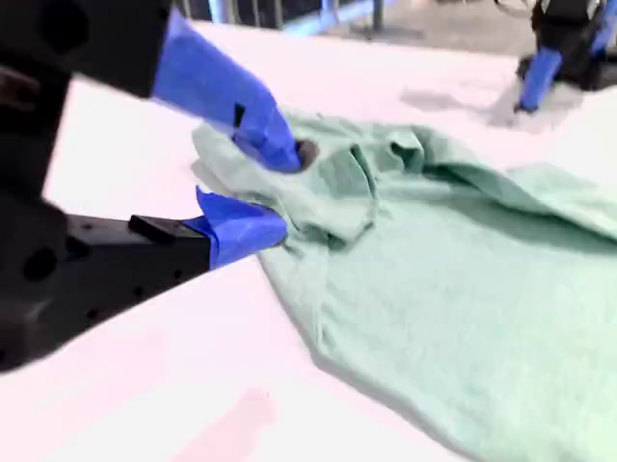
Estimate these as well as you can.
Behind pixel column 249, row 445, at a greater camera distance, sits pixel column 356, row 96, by 20.9 cm.
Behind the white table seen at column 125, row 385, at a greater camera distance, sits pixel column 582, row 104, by 14.7 cm.
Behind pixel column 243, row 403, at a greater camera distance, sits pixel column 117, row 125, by 17.5 cm.
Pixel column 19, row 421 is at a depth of 15.8 cm.
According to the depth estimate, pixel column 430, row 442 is 14.8 cm from the camera.
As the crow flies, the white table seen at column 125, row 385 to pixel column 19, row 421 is 3.8 cm.
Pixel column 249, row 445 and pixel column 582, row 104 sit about 32.6 cm from each other.
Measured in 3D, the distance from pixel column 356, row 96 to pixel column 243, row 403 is 28.4 cm.
